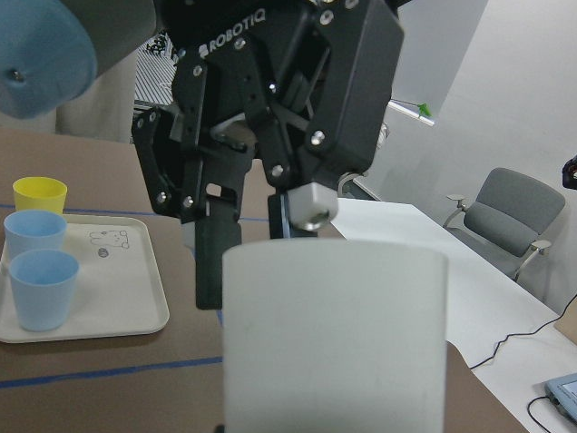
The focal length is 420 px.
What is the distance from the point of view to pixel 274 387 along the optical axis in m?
0.114

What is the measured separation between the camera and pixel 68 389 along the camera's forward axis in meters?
0.477

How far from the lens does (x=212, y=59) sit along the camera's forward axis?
0.663 feet

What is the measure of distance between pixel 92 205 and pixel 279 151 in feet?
2.555

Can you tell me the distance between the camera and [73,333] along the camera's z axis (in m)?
0.539

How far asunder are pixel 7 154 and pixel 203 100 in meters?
0.932

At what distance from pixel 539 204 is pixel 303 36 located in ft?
8.624

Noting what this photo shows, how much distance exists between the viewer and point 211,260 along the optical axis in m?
0.200

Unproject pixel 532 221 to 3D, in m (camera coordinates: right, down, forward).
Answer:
(1.396, 0.026, 2.402)

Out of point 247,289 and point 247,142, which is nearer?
point 247,289

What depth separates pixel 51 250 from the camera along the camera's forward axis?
54.7 centimetres

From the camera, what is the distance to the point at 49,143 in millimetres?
1039

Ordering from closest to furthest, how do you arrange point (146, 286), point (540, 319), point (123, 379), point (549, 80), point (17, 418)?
point (17, 418)
point (123, 379)
point (146, 286)
point (540, 319)
point (549, 80)

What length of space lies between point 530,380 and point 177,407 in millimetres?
802

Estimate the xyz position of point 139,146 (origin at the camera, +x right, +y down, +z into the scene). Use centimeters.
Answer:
(-8.3, -3.9, 23.3)

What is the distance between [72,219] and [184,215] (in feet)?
2.167

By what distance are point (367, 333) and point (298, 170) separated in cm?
7.5

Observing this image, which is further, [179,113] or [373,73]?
[179,113]

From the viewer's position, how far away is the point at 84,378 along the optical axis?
1.628 ft

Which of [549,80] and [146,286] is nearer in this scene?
[146,286]

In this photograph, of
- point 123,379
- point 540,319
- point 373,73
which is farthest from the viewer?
point 540,319

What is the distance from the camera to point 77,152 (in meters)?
1.038

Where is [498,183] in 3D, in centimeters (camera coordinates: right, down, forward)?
(128.3, -20.0, 256.0)
